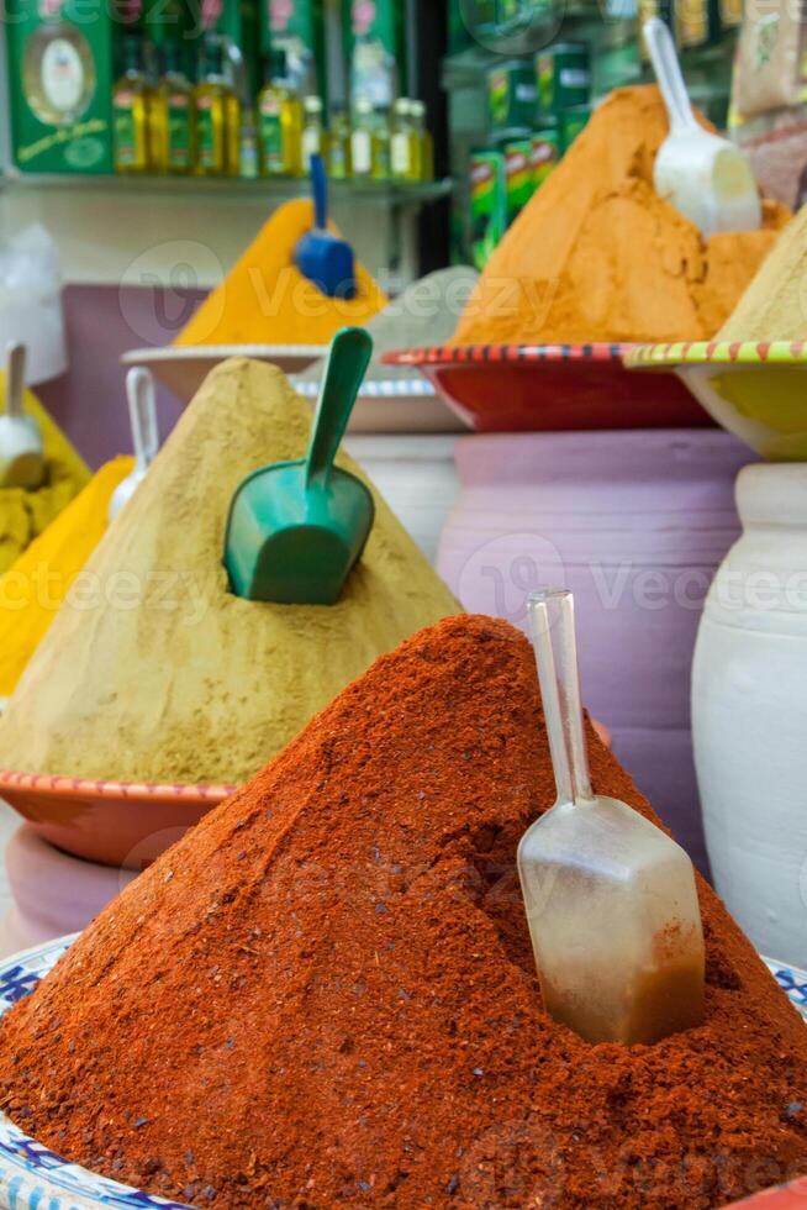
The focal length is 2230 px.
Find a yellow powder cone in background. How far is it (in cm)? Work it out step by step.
Location: (613, 248)
Edges: (460, 320), (784, 206)
Apparent span = √((784 - 460)² + (320 - 206)²) = 343 px
Real span ≈ 29.5 cm
Distance = focal length × real span / apparent span = 2230 × 29.5 / 343 = 191.8 cm
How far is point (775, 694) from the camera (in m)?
1.501
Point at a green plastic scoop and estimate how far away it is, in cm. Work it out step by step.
Location: (306, 503)
Edges: (274, 599), (363, 330)
Apparent span = √((363 - 274)² + (599 - 330)²) = 283 px
Real span ≈ 20.2 cm
Distance = focal length × real span / apparent span = 2230 × 20.2 / 283 = 159.2 cm
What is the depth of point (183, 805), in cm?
150.6
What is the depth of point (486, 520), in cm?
193.7
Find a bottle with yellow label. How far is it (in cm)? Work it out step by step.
Location: (216, 115)
Edges: (212, 35), (219, 175)
Apparent span = √((219 - 212)² + (175 - 35)²) = 140 px
Real span ≈ 24.2 cm
Distance = focal length × real span / apparent span = 2230 × 24.2 / 140 = 385.5 cm
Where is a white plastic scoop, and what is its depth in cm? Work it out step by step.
Location: (604, 882)
Edges: (537, 593), (641, 1041)
Apparent span = √((641 - 537)² + (1041 - 593)²) = 460 px
Real span ≈ 23.7 cm
Distance = focal length × real span / apparent span = 2230 × 23.7 / 460 = 114.9 cm
